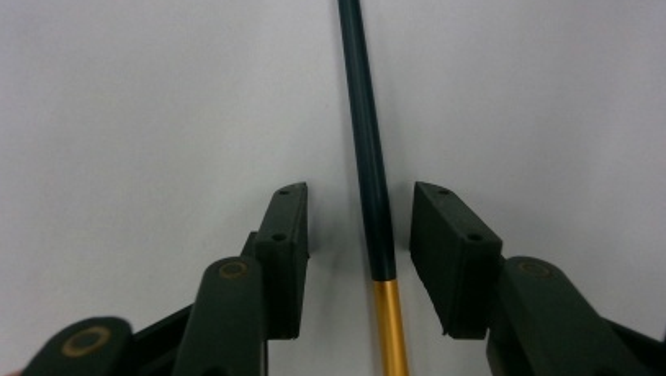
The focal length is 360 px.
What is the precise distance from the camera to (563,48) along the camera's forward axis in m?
0.11

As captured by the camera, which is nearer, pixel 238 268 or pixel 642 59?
pixel 238 268

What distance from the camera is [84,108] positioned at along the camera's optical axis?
4.23 inches

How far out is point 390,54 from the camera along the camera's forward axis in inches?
4.18

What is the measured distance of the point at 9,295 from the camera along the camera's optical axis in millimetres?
113

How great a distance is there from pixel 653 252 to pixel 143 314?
16.4 cm

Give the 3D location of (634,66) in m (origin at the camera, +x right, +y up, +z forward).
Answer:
(0.091, 0.037, 0.107)

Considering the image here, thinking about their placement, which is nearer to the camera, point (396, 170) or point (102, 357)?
point (102, 357)

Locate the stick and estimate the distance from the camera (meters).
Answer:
(370,174), 0.106 meters

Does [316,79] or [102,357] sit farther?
[316,79]

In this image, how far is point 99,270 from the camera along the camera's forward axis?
112 millimetres

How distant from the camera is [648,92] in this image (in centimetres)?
10.7

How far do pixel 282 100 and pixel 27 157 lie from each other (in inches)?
3.20

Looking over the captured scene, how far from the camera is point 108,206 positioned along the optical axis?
0.361ft

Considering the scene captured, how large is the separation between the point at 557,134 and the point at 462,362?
3.08 inches

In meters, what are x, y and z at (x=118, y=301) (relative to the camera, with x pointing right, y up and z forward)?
(-0.069, -0.037, 0.113)

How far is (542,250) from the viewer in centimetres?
11.2

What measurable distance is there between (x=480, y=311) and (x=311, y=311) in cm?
5.8
